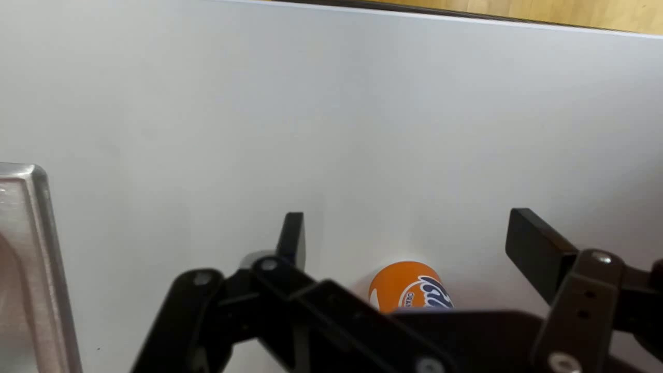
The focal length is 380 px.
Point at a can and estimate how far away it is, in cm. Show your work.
Location: (407, 285)
Endpoints: (368, 289), (442, 283)
Size in pixels = sqrt((442 - 368)^2 + (289 - 283)^2) = 74 px
Physical size: about 5.4 cm
Depth = focal length * physical size / size in pixels = 380 * 5.4 / 74 = 27.7 cm
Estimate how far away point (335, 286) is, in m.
0.10
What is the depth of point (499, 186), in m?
0.28
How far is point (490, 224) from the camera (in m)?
0.28
